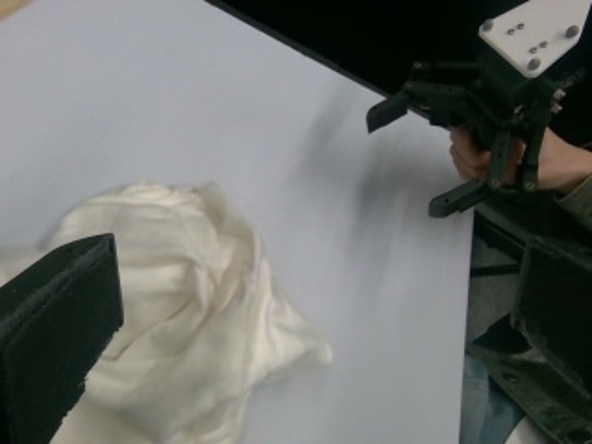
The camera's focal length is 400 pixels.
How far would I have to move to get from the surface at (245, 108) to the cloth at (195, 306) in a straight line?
26.0 cm.
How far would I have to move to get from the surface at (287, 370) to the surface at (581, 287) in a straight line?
19.4 cm.
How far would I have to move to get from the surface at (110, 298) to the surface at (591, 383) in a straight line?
9.3 cm.
